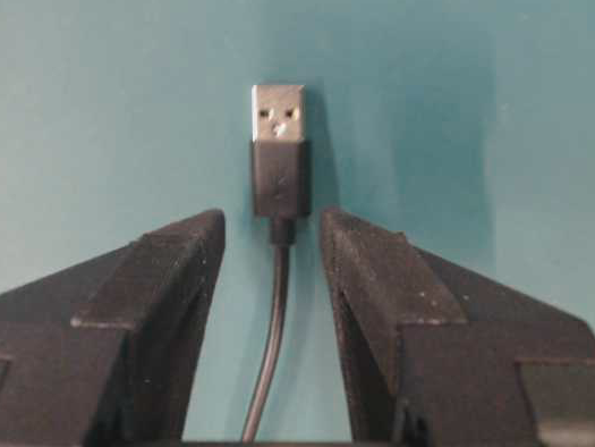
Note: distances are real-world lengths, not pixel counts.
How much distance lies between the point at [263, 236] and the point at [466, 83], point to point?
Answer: 6.2 centimetres.
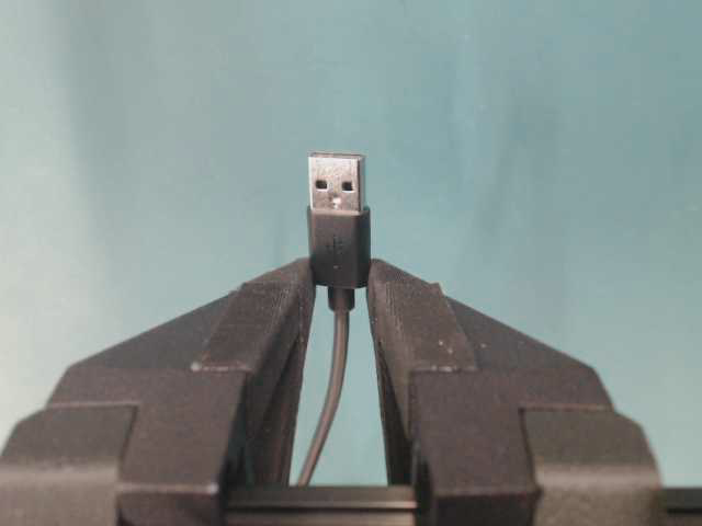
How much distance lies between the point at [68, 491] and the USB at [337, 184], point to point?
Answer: 10.0 centimetres.
